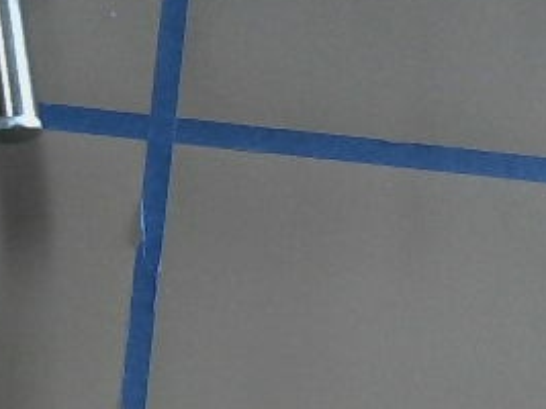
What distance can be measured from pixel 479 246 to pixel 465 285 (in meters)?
0.016

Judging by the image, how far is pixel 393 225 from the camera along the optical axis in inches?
14.71

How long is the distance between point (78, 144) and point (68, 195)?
2.0 centimetres

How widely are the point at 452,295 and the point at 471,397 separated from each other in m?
0.041

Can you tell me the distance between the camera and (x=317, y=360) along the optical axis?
36.7cm

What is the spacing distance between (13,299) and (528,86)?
218 mm

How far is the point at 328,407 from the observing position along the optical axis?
0.365 meters

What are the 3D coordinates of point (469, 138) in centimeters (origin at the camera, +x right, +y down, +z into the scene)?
(7.7, -2.6, 38.0)

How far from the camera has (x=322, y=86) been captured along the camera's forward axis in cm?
37.6

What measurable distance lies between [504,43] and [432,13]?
0.101 ft

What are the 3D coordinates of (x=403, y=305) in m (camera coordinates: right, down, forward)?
(0.051, 0.040, 0.372)

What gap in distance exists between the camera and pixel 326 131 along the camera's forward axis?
0.374 meters

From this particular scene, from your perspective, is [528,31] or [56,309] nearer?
[56,309]

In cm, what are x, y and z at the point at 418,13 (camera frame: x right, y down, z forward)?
(5.7, -7.4, 38.2)

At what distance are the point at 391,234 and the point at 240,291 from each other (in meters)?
0.064

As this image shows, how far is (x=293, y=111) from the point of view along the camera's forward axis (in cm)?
37.4

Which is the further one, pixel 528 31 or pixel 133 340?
pixel 528 31

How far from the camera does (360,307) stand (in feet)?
1.214

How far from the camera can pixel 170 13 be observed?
0.372 metres

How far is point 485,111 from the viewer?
38.1cm
